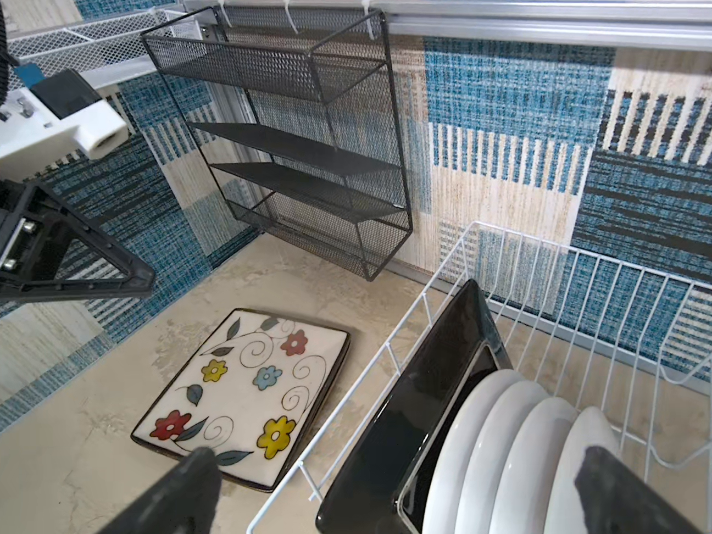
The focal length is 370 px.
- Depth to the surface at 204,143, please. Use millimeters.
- 759 mm
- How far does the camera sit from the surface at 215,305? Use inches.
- 28 in
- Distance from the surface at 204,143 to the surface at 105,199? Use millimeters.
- 193 mm
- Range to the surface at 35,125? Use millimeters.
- 274 mm
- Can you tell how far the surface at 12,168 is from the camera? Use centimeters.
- 27 cm
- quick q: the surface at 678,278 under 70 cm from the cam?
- yes
